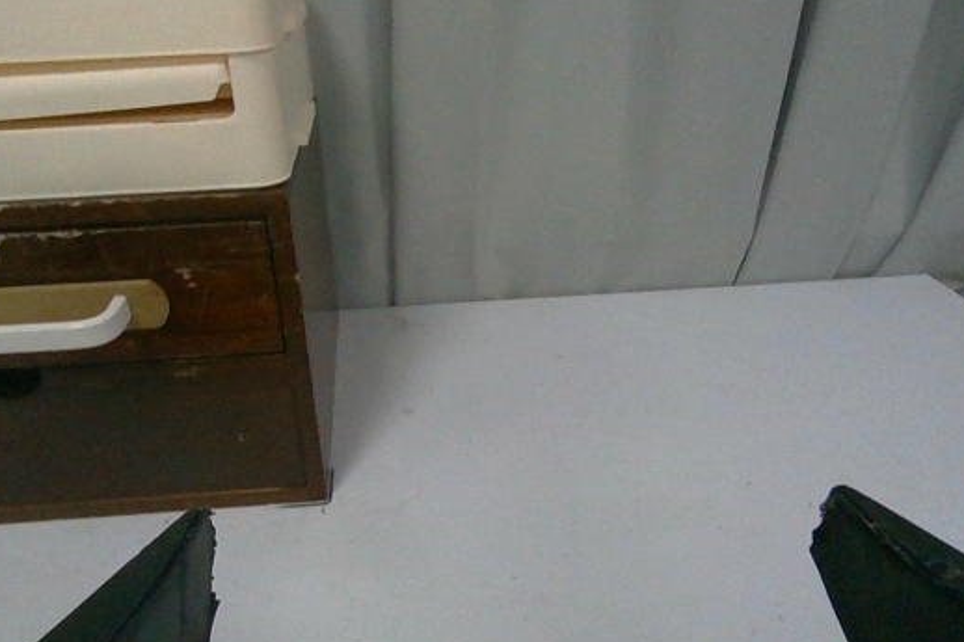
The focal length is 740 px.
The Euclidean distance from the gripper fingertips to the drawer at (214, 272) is 0.328 m.
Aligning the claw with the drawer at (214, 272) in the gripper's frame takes 0.122 m to the left and 0.095 m down.
